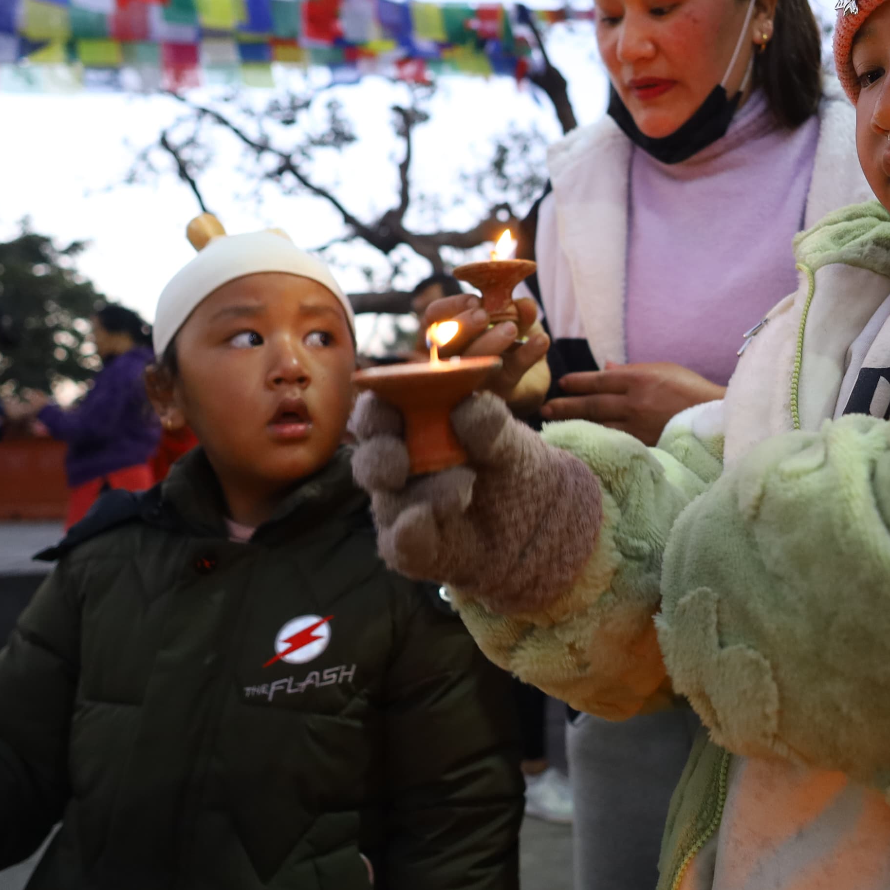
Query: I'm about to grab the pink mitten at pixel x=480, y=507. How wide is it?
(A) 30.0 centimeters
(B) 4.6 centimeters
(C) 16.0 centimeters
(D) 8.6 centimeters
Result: (D)
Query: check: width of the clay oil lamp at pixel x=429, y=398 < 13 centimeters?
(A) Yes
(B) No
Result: (A)
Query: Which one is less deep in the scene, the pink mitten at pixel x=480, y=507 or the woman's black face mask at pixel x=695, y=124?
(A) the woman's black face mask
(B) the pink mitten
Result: (B)
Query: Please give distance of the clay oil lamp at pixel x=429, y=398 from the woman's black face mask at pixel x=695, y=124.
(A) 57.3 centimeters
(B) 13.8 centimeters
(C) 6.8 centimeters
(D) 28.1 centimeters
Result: (A)
